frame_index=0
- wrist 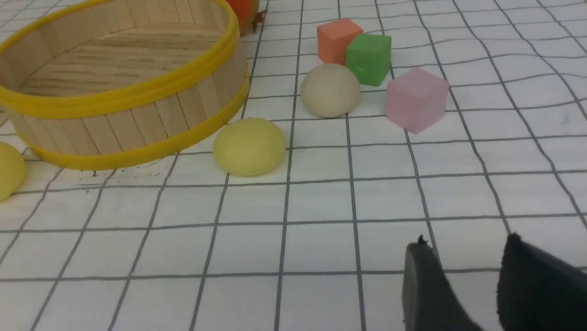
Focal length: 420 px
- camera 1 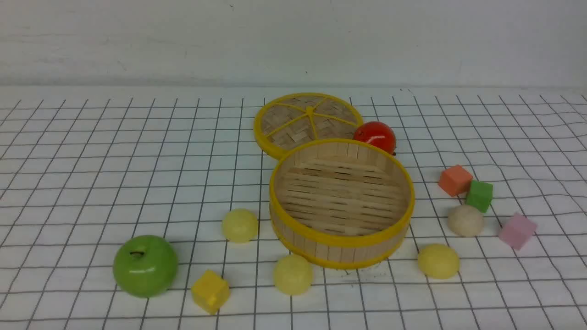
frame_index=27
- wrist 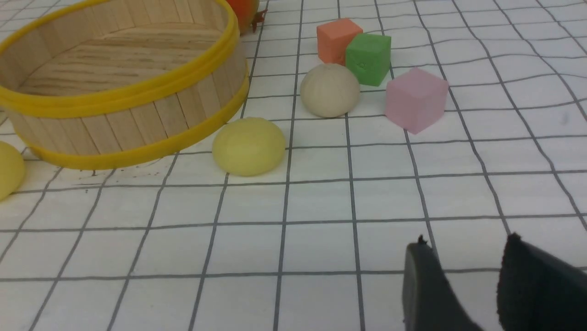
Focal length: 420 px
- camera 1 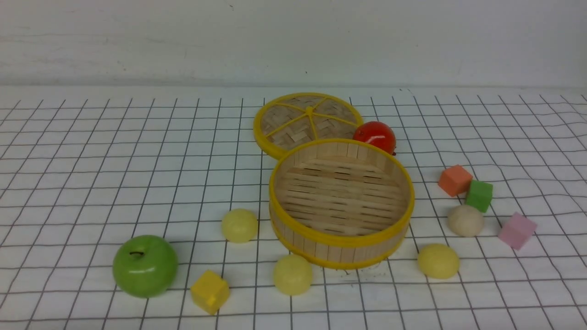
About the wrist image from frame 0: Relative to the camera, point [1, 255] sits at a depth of 0.315 m.
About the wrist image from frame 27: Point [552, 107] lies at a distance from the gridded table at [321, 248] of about 0.239 m.
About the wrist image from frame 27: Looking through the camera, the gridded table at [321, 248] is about 0.271 m away.
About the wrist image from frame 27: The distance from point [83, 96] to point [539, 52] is 0.419 m.
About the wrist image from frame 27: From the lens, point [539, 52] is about 0.418 m away.
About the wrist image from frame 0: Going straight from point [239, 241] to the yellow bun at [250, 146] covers 0.074 m.
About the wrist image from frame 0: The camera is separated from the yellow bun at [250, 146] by 0.316 m.
